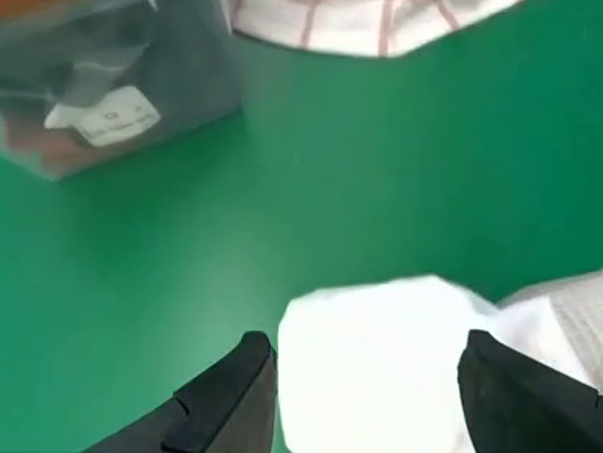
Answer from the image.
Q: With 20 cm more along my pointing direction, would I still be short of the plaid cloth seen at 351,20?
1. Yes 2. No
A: 1
